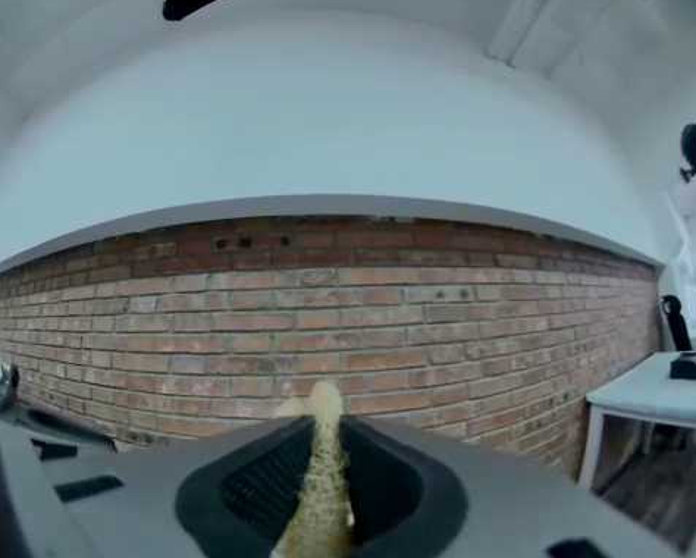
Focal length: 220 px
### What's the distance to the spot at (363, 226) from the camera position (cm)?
That's 66.6 cm.

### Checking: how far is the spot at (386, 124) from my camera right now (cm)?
62.4 cm or so.

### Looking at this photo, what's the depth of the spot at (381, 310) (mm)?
It's about 603 mm away.

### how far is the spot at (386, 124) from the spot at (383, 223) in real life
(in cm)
That's roughly 31.5 cm.

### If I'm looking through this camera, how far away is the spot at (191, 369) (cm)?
Depth: 48.3 cm.

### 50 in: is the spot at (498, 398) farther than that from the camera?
No

